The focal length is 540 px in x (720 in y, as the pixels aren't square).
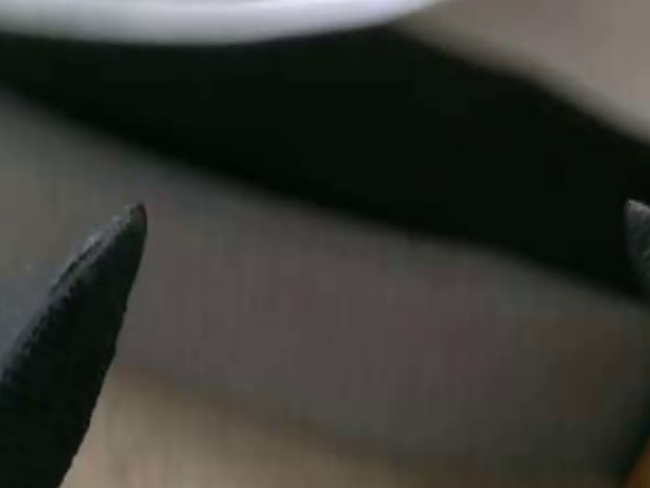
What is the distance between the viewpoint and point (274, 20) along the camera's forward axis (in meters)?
0.328

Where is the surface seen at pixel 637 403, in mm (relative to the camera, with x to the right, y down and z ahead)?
(318, 122, 549)

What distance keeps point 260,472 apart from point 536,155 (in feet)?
1.131

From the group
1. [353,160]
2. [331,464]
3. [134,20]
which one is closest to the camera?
[134,20]

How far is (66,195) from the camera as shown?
0.526m

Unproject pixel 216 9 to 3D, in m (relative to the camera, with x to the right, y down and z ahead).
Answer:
(-0.069, -0.112, 0.340)

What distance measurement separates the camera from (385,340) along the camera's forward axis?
536 millimetres

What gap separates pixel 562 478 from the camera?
596 millimetres

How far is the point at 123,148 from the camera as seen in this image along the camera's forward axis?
49.9 centimetres

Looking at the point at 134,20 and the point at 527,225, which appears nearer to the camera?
the point at 134,20

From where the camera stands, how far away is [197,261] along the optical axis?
532 mm

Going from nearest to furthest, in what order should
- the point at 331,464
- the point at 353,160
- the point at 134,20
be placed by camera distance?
the point at 134,20, the point at 353,160, the point at 331,464

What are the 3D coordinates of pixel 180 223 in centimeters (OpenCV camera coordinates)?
(-13.8, -1.5, 51.9)

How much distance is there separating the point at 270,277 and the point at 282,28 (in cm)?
23.4

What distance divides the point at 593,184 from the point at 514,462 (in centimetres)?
26.7

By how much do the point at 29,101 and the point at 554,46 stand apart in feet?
1.487

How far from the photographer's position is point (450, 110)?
41.9 centimetres

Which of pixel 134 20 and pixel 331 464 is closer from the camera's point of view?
pixel 134 20

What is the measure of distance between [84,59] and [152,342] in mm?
236

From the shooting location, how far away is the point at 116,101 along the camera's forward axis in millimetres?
468

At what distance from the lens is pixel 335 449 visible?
57.7 cm

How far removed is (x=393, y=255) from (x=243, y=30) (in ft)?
0.736
